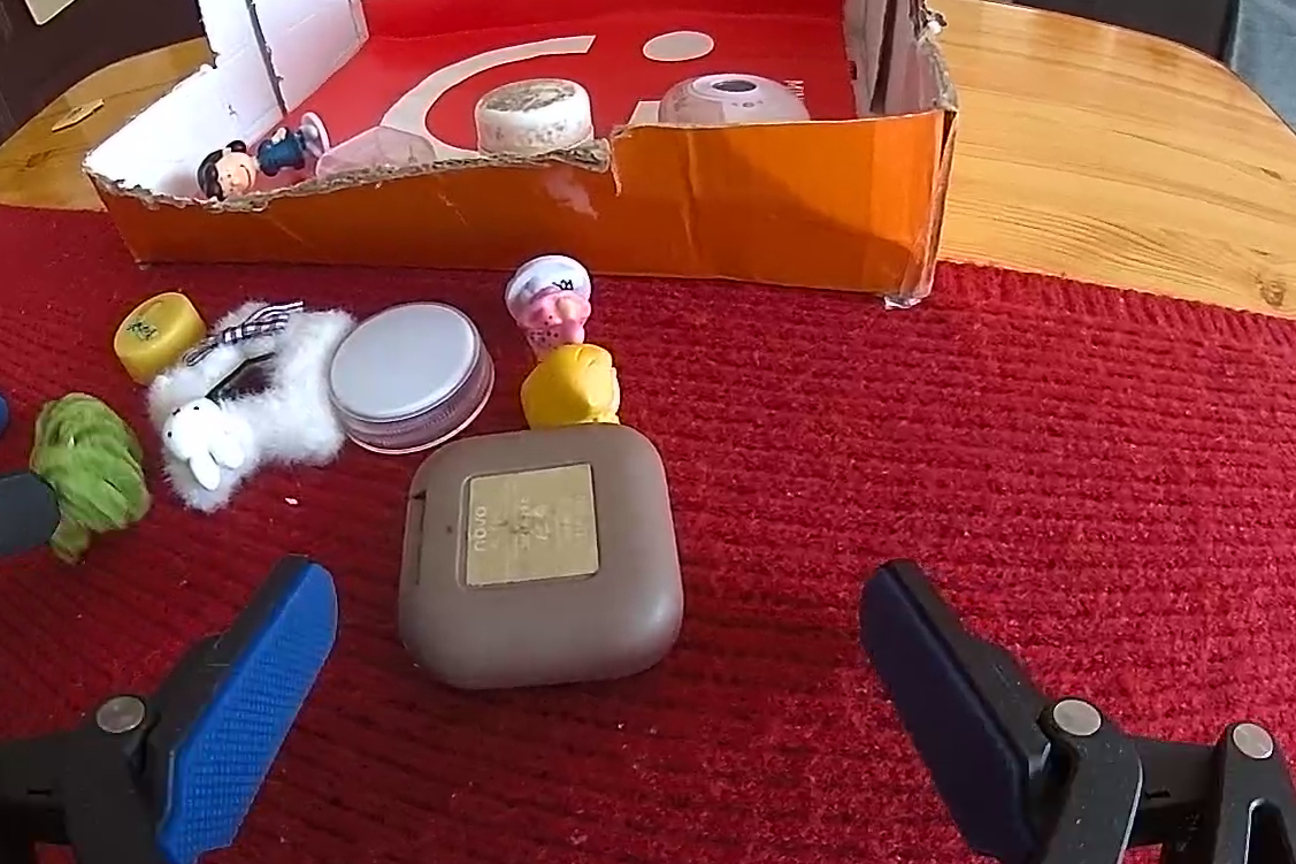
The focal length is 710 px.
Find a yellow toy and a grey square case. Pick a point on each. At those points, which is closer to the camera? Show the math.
Yellow toy: at (572, 385), depth ≈ 14.0 cm
Grey square case: at (537, 558), depth ≈ 11.3 cm
Comparison: 11.3 < 14.0
Closer: grey square case
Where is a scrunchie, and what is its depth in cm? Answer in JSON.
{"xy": [89, 472], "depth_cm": 13.1}
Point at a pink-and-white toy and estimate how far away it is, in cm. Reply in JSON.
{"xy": [549, 305], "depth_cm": 15.8}
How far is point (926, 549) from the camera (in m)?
0.123
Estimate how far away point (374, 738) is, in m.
0.110
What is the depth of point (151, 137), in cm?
23.0
